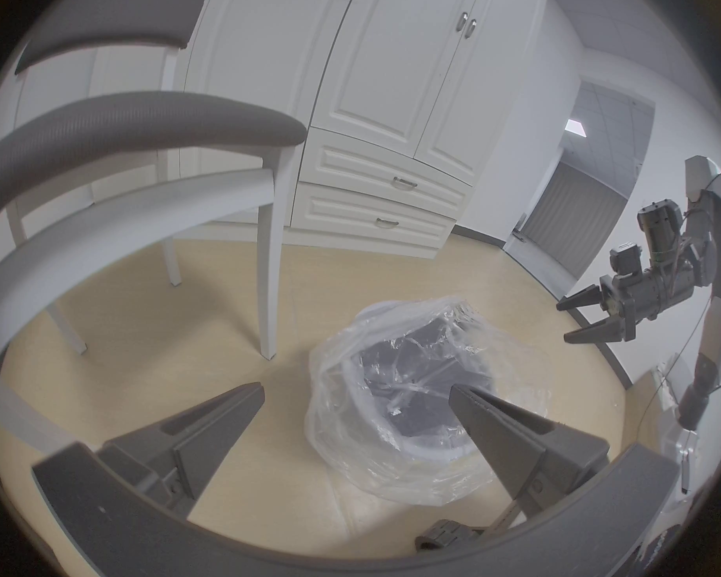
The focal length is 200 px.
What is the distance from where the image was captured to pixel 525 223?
4.851 meters

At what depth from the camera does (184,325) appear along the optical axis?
0.390 m

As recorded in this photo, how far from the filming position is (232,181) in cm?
14.8

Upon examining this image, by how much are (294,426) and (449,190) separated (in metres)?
1.007

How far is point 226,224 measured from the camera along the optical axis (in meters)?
0.638

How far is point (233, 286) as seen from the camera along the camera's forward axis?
536 mm

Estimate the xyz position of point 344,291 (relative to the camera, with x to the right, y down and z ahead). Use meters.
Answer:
(-0.054, 0.009, 0.679)

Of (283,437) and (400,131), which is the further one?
(400,131)

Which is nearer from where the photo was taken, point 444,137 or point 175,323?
point 175,323

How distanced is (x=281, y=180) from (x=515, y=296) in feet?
4.946

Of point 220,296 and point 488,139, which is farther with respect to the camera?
point 488,139

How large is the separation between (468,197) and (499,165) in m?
1.060

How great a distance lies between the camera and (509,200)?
1.702 meters

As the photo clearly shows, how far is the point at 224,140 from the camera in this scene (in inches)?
3.87

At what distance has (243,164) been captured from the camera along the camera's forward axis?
1.720ft

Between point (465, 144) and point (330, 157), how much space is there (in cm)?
57.6

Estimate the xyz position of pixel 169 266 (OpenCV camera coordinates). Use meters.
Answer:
(-0.517, -0.058, 0.417)

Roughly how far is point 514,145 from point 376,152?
164.8 cm

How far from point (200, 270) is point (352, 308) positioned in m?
0.500

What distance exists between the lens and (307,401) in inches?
14.89

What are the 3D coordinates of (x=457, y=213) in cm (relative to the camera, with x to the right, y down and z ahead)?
(48.7, -37.3, 92.7)

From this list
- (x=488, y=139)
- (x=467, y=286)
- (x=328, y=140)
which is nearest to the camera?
(x=328, y=140)

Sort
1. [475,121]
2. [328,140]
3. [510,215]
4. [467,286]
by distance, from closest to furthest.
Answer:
[328,140], [475,121], [467,286], [510,215]
